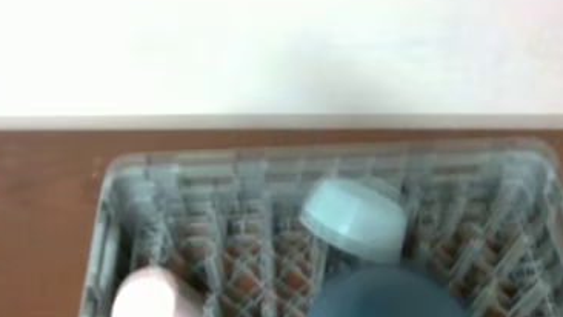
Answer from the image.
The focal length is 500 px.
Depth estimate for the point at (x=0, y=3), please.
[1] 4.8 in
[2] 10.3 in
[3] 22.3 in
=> 3
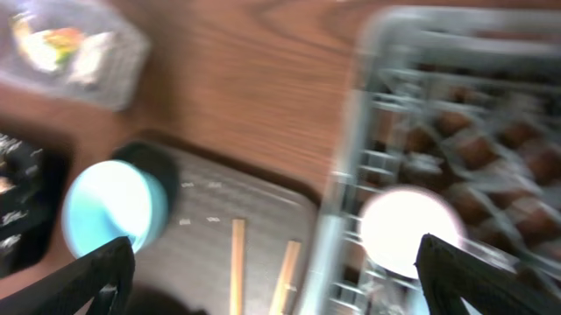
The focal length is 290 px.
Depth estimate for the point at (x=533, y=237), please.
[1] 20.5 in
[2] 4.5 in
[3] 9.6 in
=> 3
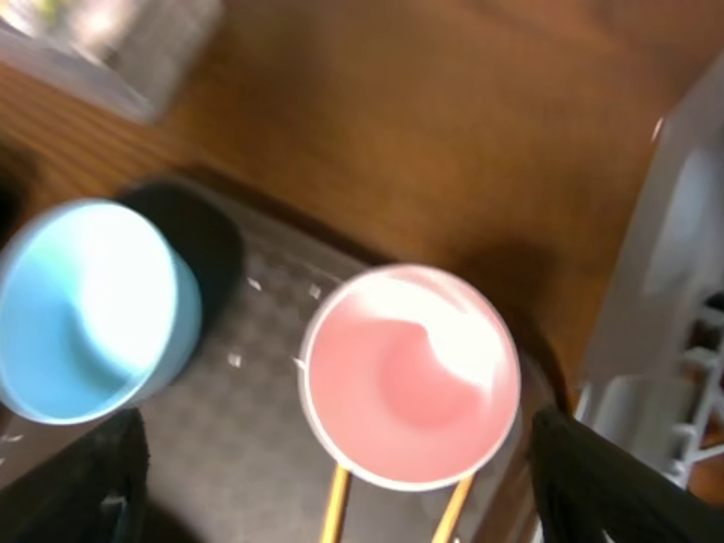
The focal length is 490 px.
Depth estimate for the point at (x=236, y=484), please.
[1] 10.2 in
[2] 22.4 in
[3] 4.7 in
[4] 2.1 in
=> 1
